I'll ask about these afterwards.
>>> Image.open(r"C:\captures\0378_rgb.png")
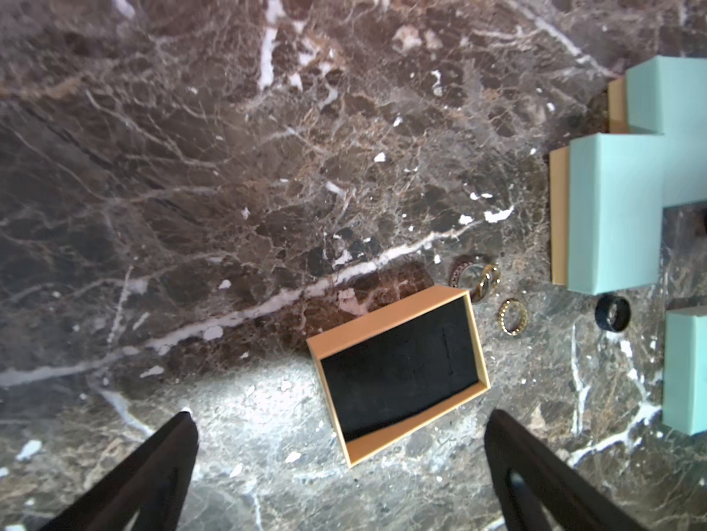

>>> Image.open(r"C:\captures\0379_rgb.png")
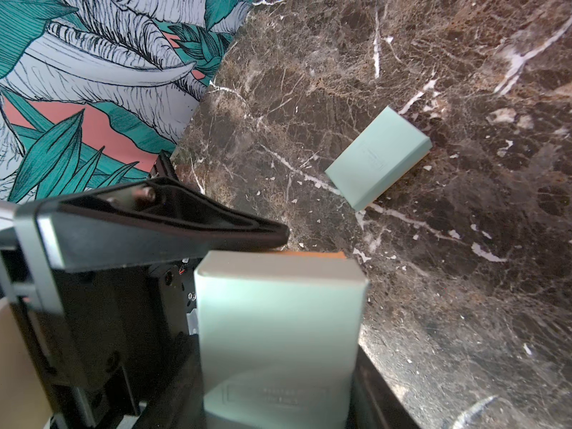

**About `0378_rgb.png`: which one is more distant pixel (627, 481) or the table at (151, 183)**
Farther: pixel (627, 481)

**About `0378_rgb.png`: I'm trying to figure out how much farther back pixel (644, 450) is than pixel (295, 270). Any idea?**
My estimate is 9.5 cm.

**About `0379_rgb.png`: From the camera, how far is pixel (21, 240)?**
Roughly 7.4 cm.

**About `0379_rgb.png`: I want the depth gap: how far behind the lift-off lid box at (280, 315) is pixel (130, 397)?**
About 3.5 cm further away.

